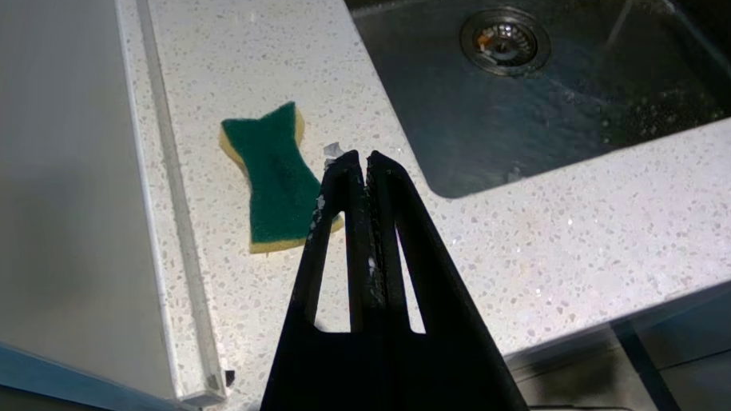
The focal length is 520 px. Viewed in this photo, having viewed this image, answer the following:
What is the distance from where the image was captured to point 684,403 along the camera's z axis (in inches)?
41.35

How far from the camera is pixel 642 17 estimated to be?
75.2 cm

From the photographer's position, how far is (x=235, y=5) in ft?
1.489

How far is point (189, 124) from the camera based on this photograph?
1.295 ft

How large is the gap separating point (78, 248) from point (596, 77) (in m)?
0.672

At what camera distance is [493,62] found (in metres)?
0.705

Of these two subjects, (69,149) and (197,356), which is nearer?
(69,149)

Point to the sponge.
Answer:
[276,179]

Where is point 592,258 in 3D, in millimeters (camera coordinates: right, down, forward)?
(143, 34, 345)

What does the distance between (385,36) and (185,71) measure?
0.366m

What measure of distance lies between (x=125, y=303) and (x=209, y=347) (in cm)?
7.7

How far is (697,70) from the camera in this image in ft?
2.332

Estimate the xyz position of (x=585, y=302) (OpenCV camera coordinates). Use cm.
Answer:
(13.4, 5.9, 33.2)

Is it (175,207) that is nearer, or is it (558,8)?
(175,207)

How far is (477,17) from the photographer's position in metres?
0.744

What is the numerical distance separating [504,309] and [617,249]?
3.39 inches

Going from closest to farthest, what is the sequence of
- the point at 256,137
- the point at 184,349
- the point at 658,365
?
the point at 184,349 < the point at 256,137 < the point at 658,365

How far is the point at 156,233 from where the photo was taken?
0.317 m
